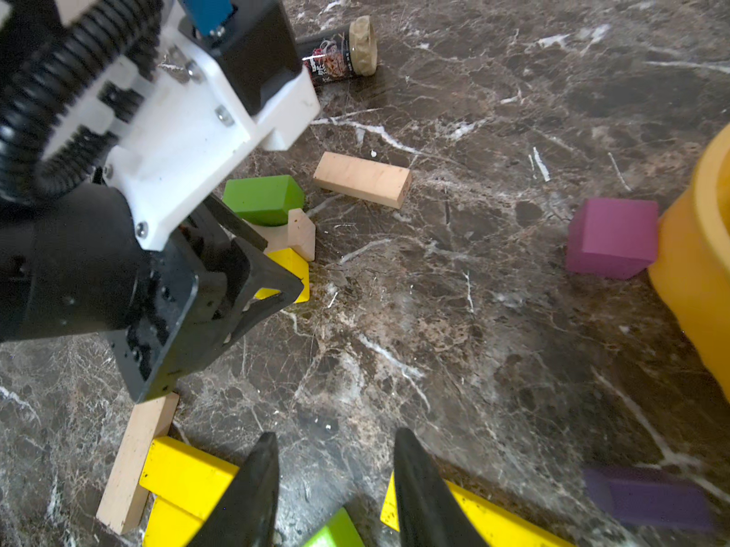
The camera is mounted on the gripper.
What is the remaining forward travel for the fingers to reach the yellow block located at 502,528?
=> 18 mm
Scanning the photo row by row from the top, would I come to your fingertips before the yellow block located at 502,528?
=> yes
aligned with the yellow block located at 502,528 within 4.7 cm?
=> no
